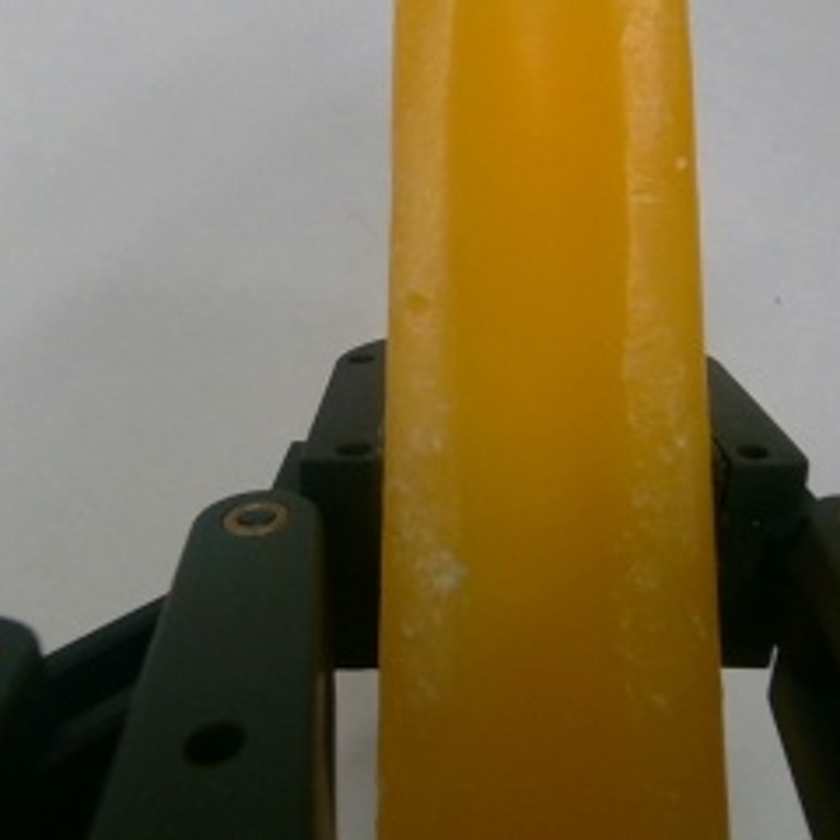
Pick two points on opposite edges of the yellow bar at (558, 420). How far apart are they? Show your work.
True size ≈ 3.2 cm
Opposite edges: (386, 420), (705, 420)
Apparent size = 705 - 386 = 319 px
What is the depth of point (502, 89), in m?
0.080
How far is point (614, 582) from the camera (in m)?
0.071
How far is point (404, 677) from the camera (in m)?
0.071
